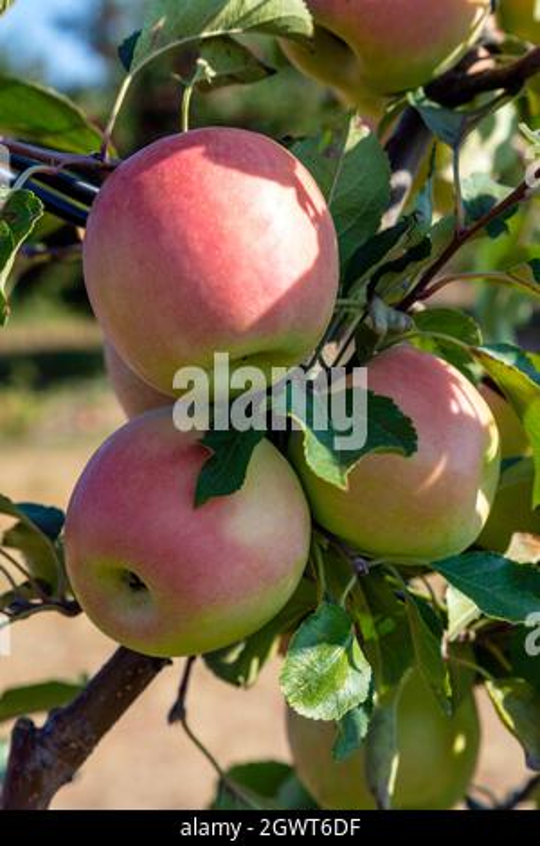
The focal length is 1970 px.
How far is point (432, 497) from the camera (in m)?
0.619
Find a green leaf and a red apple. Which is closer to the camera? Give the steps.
Green leaf: pixel (350, 180), depth ≈ 65.0 cm
Red apple: pixel (182, 542), depth ≈ 58.9 cm
Comparison: 58.9 < 65.0
Closer to the camera: red apple
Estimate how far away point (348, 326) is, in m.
0.650
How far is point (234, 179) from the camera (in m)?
0.568
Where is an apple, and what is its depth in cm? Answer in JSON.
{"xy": [211, 256], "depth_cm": 55.9}
